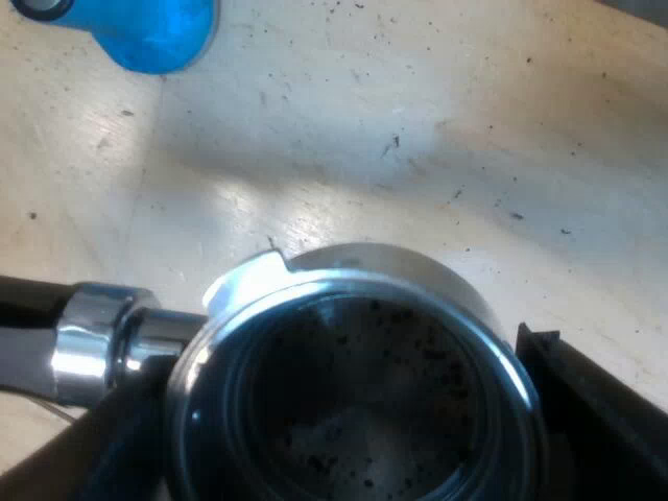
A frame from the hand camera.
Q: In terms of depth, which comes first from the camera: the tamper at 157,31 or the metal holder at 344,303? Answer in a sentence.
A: The nearer to the camera, of the tamper at 157,31 and the metal holder at 344,303, is the metal holder.
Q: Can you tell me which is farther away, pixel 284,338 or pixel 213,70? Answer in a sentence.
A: Between pixel 213,70 and pixel 284,338, the one that lies farther from the camera is pixel 213,70.
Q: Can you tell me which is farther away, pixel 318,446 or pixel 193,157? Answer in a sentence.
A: As for pixel 318,446 and pixel 193,157, the farther away is pixel 193,157.
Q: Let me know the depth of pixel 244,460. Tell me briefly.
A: The camera sees pixel 244,460 at a depth of 117 mm.
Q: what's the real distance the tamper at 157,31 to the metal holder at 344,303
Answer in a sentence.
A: The 3D distance between the tamper at 157,31 and the metal holder at 344,303 comes to 158 mm.
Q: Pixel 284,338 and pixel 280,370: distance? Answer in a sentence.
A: In the real scene, pixel 284,338 and pixel 280,370 are separated by 6 mm, point to point.
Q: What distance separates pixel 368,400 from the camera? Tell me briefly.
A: Pixel 368,400 lies at roughly 120 mm from the camera.
